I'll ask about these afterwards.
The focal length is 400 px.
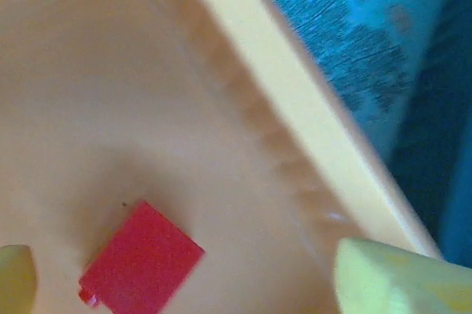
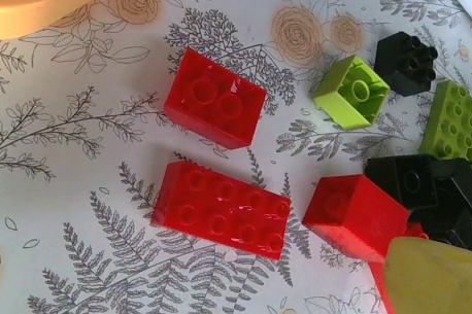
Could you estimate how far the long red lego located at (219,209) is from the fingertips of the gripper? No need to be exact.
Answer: 10 cm.
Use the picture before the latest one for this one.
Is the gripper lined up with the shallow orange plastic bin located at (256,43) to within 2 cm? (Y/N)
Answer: N.
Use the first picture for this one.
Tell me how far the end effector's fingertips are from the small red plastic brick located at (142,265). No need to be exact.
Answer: 6 cm.
